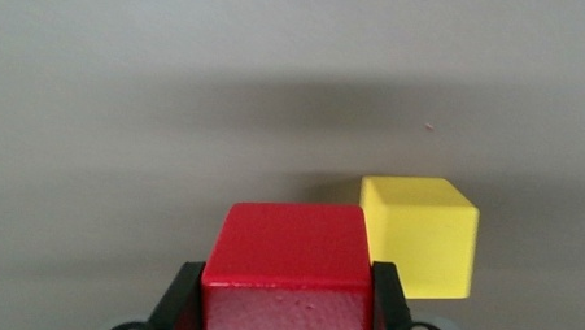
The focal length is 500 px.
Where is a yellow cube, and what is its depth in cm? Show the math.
Position in the image: (420, 220)
Edge pixels: (419, 178), (419, 298)
Size in pixels = 298 - 178 = 120 px
Physical size ~ 6.5 cm
Distance from the camera = focal length * physical size / size in pixels = 500 * 6.5 / 120 = 27.1 cm
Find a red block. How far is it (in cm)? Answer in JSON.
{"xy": [287, 287], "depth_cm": 14.1}
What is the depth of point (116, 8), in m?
0.27
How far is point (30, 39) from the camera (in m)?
0.26
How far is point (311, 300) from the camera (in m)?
0.14
